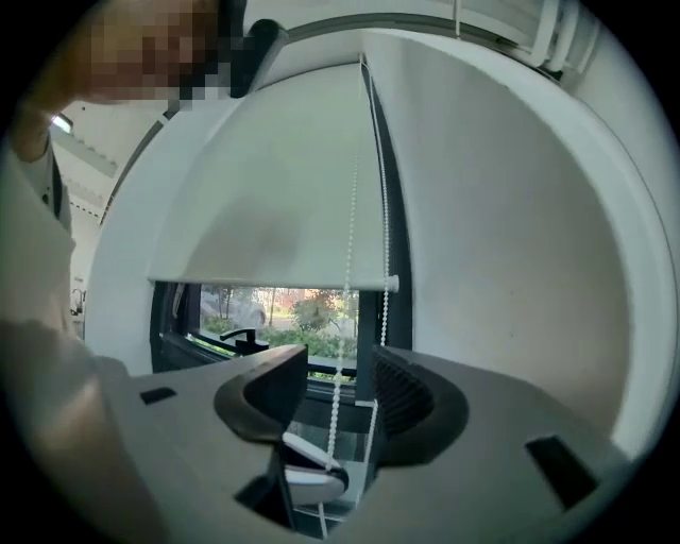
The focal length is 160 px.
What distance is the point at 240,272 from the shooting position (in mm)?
262

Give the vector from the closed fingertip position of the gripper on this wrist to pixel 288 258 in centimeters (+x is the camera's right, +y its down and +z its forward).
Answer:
(-7.9, -7.0, 14.9)

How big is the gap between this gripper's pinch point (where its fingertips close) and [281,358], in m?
0.04

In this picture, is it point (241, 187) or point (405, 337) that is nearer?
point (405, 337)

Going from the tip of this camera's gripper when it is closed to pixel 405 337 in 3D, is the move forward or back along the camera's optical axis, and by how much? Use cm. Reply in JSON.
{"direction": "forward", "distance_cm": 10.4}

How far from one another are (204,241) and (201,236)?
23 millimetres

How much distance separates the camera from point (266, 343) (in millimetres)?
414

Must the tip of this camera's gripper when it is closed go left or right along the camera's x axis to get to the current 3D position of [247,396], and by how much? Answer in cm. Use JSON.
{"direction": "left", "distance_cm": 3.2}

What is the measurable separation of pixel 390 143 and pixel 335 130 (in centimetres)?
14.1

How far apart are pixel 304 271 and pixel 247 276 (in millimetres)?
108

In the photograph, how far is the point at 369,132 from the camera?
30.3 centimetres

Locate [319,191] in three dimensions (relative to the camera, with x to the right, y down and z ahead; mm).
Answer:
(-40, -143, 279)

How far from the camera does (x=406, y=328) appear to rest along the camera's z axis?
0.701 feet

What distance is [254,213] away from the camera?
287 millimetres

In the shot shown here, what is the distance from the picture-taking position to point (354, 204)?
0.26 m

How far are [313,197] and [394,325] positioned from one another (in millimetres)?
255

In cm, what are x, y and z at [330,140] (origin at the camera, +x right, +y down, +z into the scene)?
(-2.2, -29.5, 31.1)

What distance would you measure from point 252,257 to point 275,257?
48 millimetres

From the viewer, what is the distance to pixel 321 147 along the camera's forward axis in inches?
12.18

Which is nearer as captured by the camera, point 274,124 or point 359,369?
point 359,369

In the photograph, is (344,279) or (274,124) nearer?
(344,279)

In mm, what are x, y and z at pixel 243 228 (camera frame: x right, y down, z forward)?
(-189, -79, 282)

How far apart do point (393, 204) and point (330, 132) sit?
0.843 feet

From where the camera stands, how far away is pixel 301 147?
0.32m

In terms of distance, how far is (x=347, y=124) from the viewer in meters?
0.32
